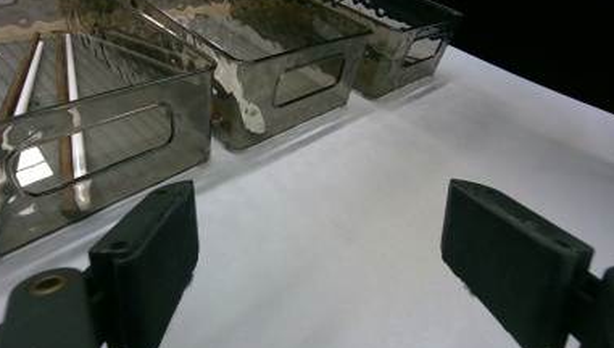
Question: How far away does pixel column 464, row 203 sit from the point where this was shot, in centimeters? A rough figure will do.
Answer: 9 cm

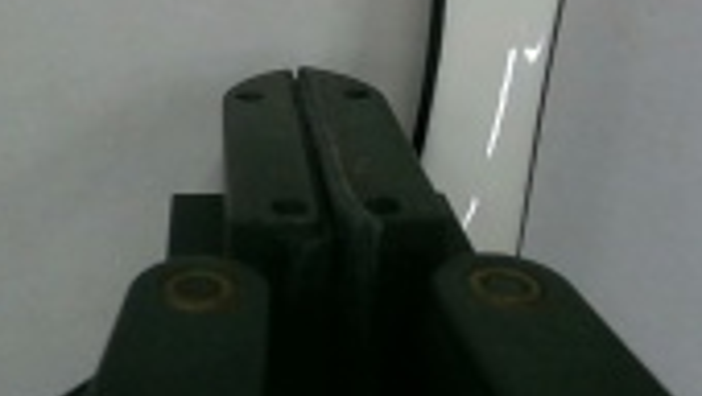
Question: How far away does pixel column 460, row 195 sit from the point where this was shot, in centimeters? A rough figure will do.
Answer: 11 cm

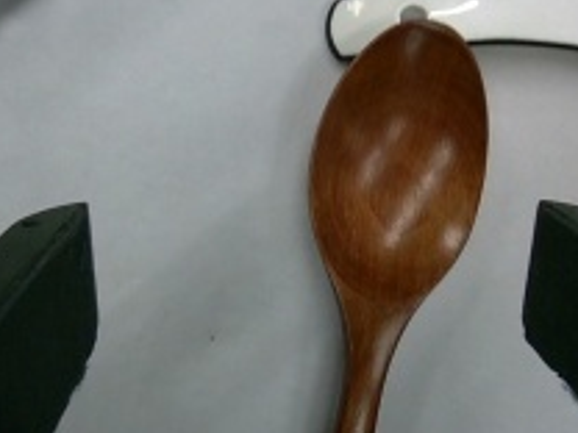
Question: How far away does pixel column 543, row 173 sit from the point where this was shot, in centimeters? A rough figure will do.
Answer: 16 cm

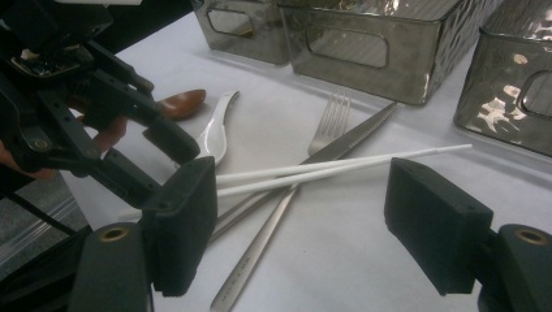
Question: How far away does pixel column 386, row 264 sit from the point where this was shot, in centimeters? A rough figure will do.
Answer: 17 cm

